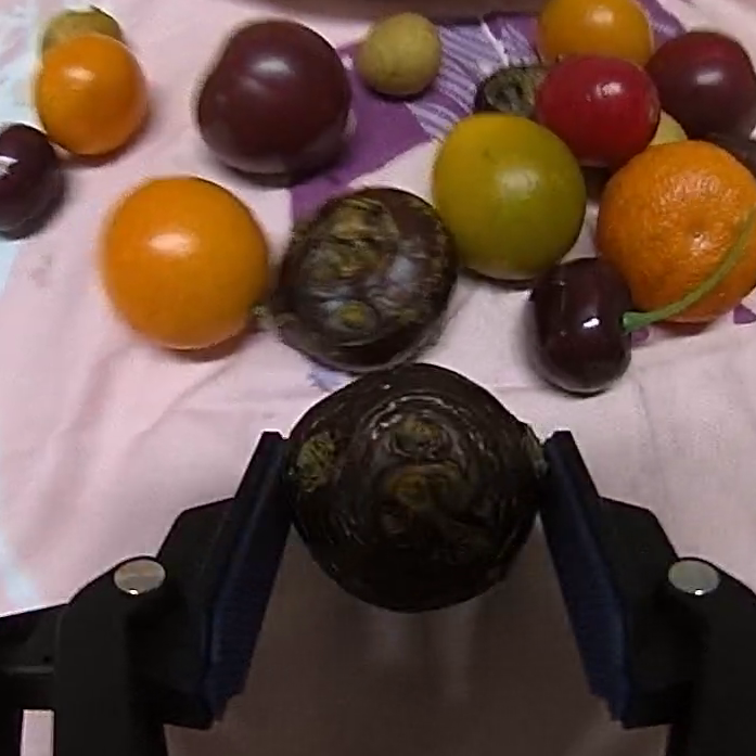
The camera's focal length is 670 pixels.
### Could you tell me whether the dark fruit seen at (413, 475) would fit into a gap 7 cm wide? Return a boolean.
True

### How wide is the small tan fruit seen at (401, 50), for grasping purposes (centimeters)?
2.4 cm.

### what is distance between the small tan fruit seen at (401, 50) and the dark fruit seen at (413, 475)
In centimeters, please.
12.9 cm.

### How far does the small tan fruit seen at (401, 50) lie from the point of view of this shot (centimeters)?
18.5 cm.

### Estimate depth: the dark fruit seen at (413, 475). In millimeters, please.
101 mm.

